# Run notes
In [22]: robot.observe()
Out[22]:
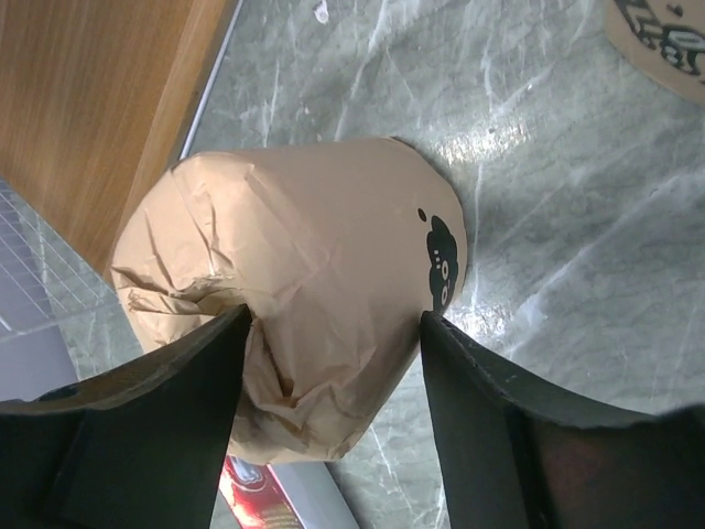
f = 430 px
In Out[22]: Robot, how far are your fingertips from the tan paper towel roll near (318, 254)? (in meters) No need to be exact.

0.04

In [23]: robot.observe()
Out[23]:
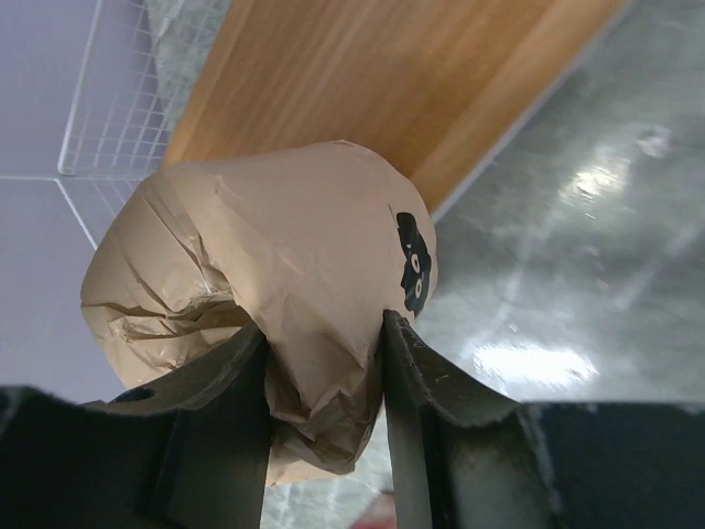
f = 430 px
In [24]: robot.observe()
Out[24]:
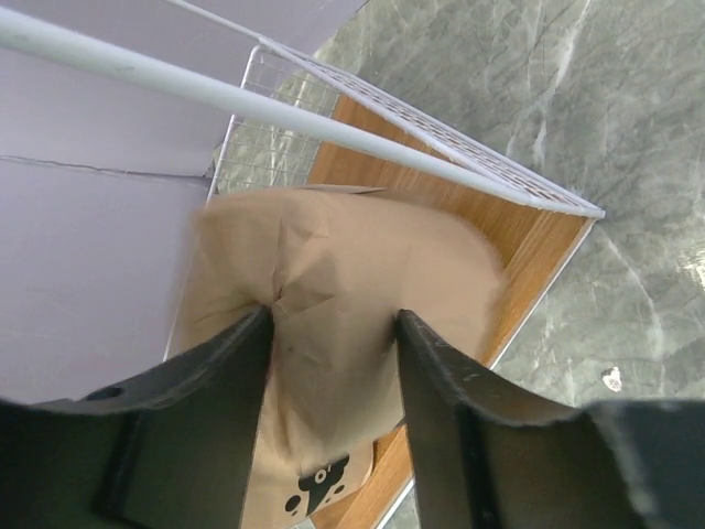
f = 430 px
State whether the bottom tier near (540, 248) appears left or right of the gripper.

right

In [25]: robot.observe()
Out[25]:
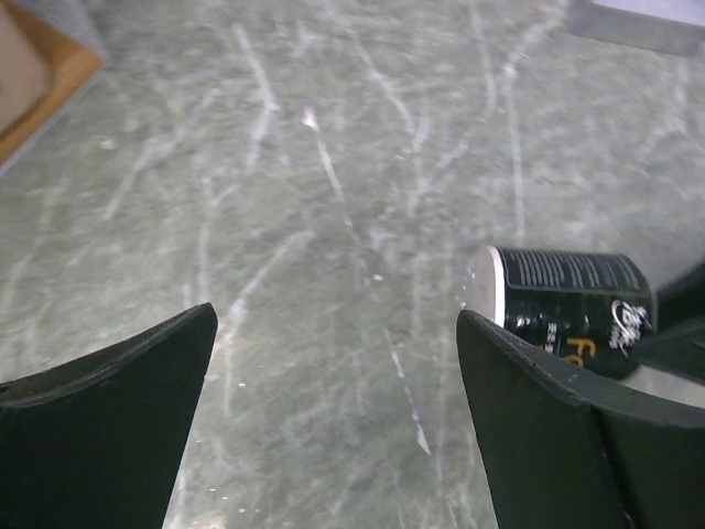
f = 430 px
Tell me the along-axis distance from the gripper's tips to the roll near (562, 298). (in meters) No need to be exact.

0.09

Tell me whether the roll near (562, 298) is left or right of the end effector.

right

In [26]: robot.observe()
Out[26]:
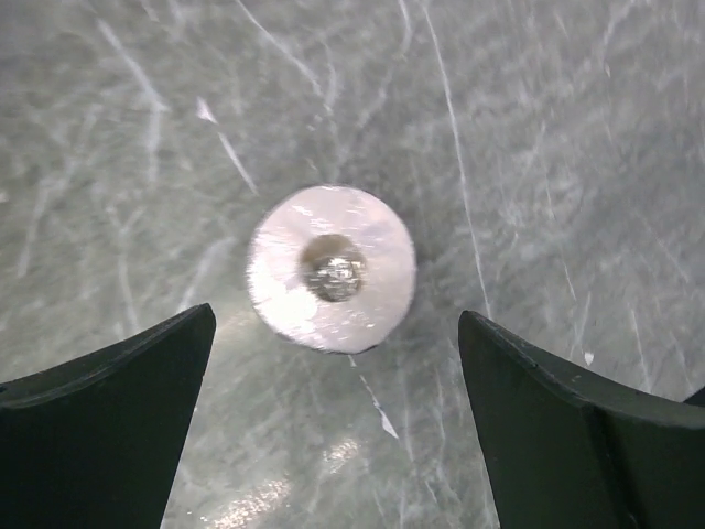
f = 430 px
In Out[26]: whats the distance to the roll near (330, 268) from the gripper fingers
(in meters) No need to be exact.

0.10

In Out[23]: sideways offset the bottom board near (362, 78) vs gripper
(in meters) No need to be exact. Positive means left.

-0.01

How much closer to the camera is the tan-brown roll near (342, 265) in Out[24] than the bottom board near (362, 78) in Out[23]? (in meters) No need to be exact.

0.09

